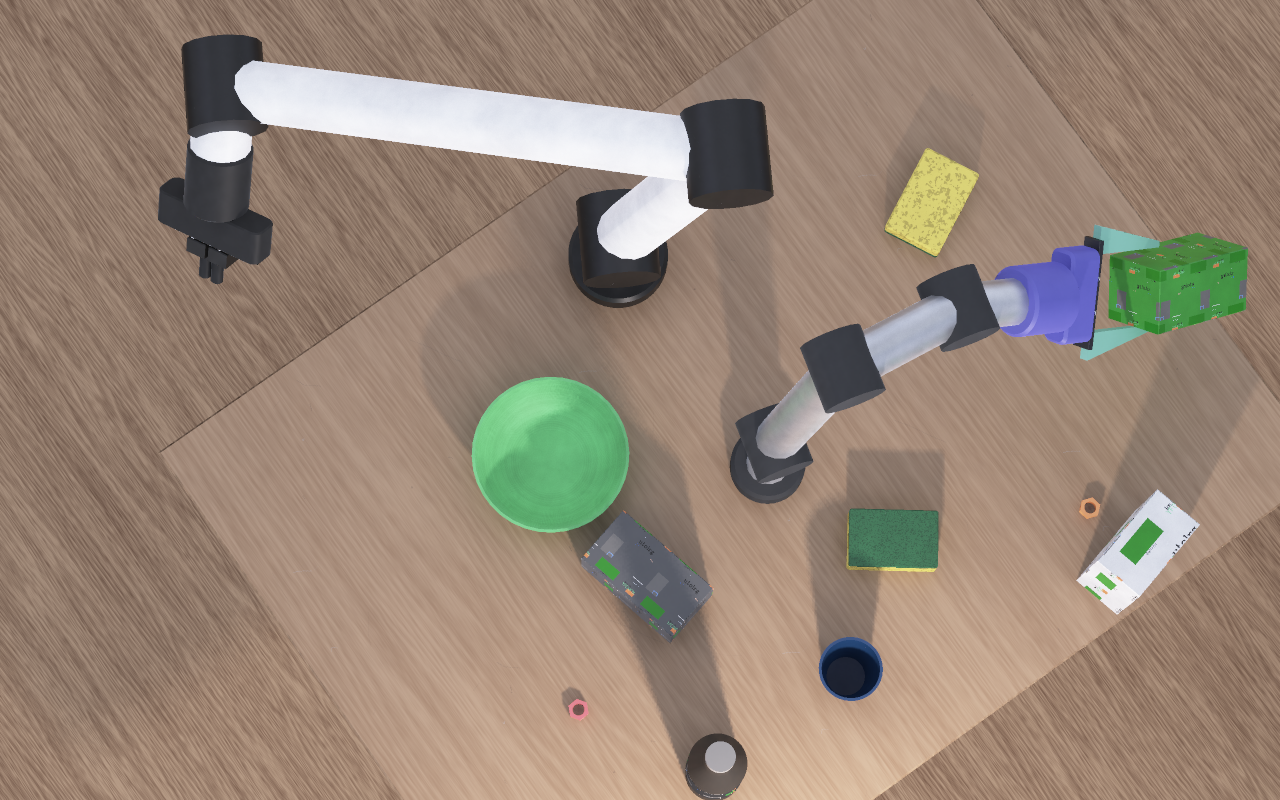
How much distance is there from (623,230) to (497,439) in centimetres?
29.8

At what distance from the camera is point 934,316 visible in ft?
11.286

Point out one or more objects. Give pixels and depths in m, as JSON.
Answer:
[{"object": "sponge", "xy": [892, 540], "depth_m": 3.839}]

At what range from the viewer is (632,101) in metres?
4.868

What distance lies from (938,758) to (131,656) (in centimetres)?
104.7

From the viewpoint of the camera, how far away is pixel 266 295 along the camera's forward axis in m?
4.820

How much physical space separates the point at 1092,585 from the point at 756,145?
675 mm

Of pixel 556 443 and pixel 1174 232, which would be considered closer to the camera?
pixel 556 443

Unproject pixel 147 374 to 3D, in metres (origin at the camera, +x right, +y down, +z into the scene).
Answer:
(-0.643, -0.033, 4.801)

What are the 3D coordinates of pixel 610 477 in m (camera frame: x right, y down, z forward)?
(-0.031, 0.081, 3.859)

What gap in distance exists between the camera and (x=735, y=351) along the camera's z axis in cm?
390.5

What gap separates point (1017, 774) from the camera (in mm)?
4725

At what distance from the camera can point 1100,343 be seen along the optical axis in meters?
3.607

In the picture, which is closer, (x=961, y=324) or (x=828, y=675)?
(x=961, y=324)

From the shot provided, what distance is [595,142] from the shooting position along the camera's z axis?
350.0 cm

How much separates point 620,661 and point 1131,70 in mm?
1423

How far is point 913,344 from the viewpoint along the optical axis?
11.230 ft
